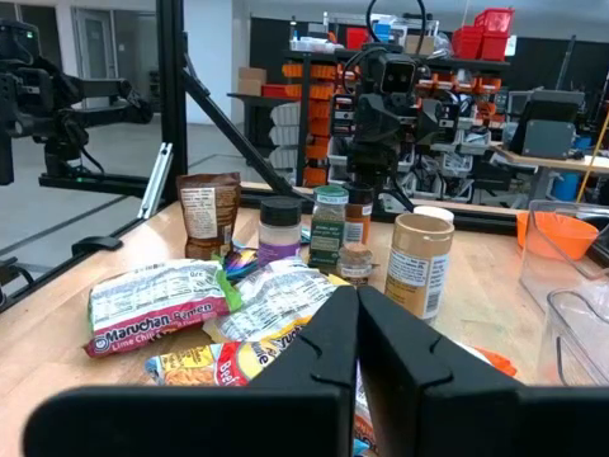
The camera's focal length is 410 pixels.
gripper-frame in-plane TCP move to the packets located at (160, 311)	Left 143 mm; down 133 mm
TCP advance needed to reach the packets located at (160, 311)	211 mm
